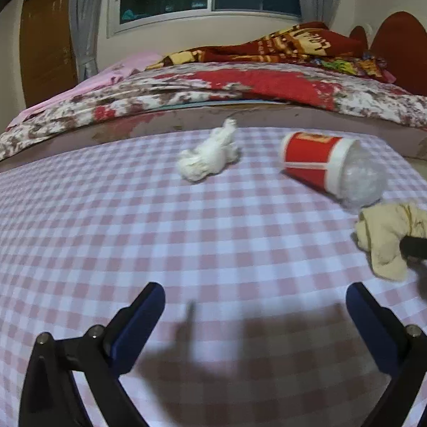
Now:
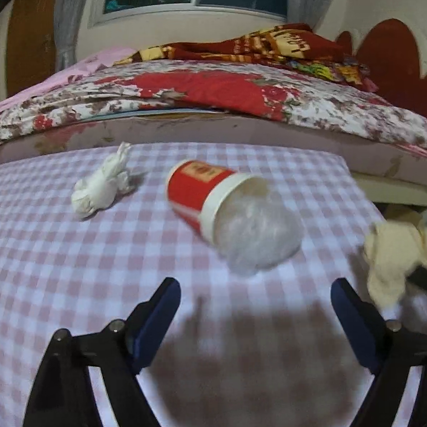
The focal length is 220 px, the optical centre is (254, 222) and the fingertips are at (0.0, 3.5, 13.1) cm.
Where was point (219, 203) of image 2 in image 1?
[344, 154]
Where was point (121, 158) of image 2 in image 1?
[232, 129]
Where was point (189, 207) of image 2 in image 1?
[313, 162]
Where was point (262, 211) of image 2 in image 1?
[368, 163]
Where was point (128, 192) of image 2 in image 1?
[233, 161]
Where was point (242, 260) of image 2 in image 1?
[356, 199]
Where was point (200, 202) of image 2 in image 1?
[325, 156]
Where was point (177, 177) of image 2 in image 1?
[294, 142]
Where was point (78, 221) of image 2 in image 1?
[188, 185]
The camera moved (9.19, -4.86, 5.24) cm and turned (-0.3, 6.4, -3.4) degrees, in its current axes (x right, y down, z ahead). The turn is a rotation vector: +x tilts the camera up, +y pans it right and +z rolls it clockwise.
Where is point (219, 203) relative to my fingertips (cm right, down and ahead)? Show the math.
In image 1: (344, 154)
Lens distortion: too large to triangulate
Depth ≈ 14.9 cm
Right of the camera = (x − centre x) × depth / focal length = (219 − 254) × 14.9 / 220 = -2.4 cm
Down from the camera = (y − centre y) × depth / focal length = (203 − 222) × 14.9 / 220 = -1.3 cm
From the fingertips = (right, down, depth) − fingertips = (-2.4, -1.3, 14.9) − (0.0, 3.5, 13.1) = (-2.4, -4.8, 1.8) cm
Would closing now pinch that exact spot? no
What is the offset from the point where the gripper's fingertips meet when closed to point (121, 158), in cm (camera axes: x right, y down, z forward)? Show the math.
In image 1: (232, 129)
Lens distortion: too large to triangulate
Depth ≈ 19.7 cm
Right of the camera ≈ -14.2 cm
Down from the camera ≈ -6.9 cm
From the fingertips = (right, down, depth) − fingertips = (-14.2, -6.9, 19.7) − (0.0, 3.5, 13.1) = (-14.2, -10.4, 6.6) cm
Would closing now pinch that exact spot? no
